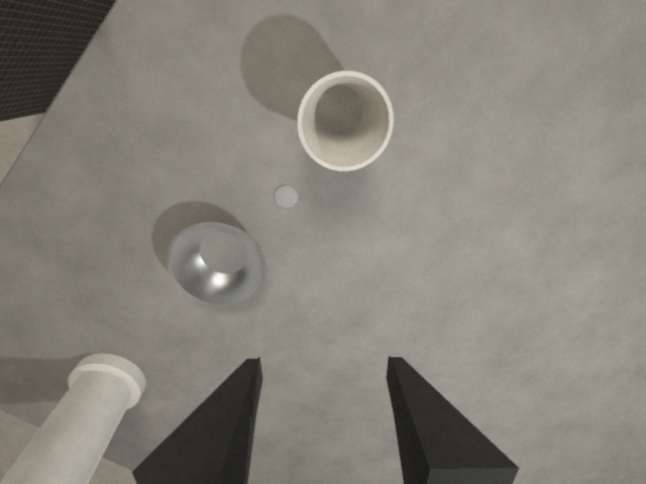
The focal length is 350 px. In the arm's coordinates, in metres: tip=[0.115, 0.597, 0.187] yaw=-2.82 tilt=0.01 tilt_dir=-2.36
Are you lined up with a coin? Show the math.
Coin: pixel (286, 196)
Where the gripper would land: (319, 174)
Offset right in the picture: about -0.034 m
Offset up in the picture: about -0.022 m
Picture right, in the arm's axes = (cos(yaw), sin(yaw)) = (cos(-2.82), sin(-2.82)) = (-0.949, -0.316)
Picture up, in the arm's axes = (-sin(yaw), cos(yaw)) = (0.316, -0.949)
Move = offset right * picture right + offset up * picture up = -0.034 * (-0.949, -0.316) + (-0.022) * (0.316, -0.949) = (0.025, 0.032) m
Target = tip + move = (0.115, 0.597) + (0.025, 0.032) = (0.140, 0.629) m
Length of the move = sqrt(0.025^2 + 0.032^2) = 0.041 m
Lined up (within 0.02 m)? 0.041 >= 0.02, so no
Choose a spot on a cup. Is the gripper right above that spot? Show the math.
Cup: pixel (345, 120)
Where the gripper would land: (319, 174)
Offset right in the picture: about 0.025 m
Offset up in the picture: about 0.053 m
Picture right, in the arm's axes = (cos(yaw), sin(yaw)) = (cos(-2.82), sin(-2.82)) = (-0.949, -0.316)
Picture up, in the arm's axes = (-sin(yaw), cos(yaw)) = (0.316, -0.949)
Move = offset right * picture right + offset up * picture up = 0.025 * (-0.949, -0.316) + 0.053 * (0.316, -0.949) = (-0.007, -0.058) m
Target = tip + move = (0.115, 0.597) + (-0.007, -0.058) = (0.108, 0.539) m
Length of the move = sqrt((-0.007)^2 + (-0.058)^2) = 0.058 m
Lined up (within 0.02 m)? 0.058 >= 0.02, so no
